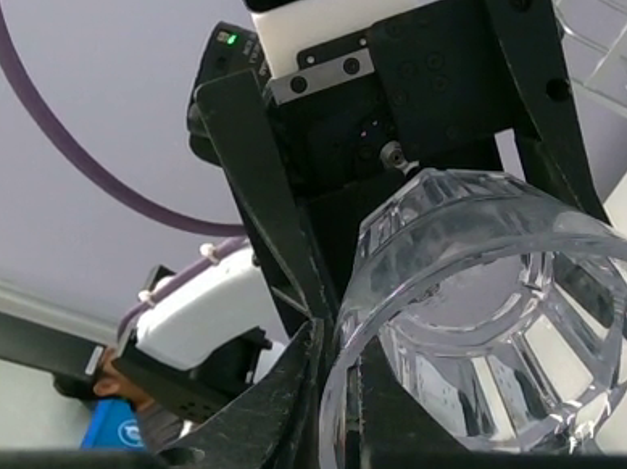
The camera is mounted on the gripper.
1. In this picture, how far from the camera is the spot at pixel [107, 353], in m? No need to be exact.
approx. 0.95 m
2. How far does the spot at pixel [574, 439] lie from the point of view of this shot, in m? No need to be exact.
approx. 0.15 m
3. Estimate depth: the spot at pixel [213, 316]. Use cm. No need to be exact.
approx. 46 cm
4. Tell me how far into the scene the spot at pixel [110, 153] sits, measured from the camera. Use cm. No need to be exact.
approx. 80 cm
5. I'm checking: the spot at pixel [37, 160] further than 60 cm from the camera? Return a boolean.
true
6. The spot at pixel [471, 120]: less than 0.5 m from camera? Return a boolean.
true
